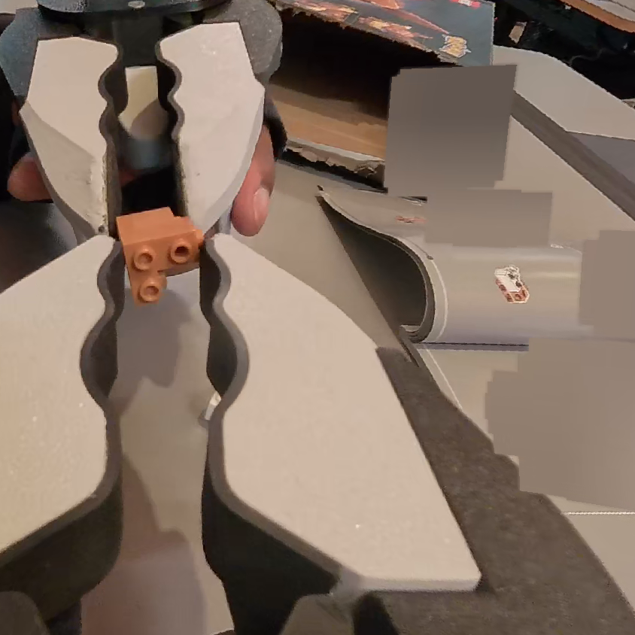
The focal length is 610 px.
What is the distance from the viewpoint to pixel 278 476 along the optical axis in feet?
0.250

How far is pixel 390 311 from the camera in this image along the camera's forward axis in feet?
1.139

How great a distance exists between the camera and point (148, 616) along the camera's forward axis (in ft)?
0.604

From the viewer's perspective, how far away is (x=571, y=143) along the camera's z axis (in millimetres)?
643

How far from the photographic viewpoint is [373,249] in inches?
15.38

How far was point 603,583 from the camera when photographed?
0.245 feet

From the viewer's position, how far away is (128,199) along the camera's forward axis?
0.732ft
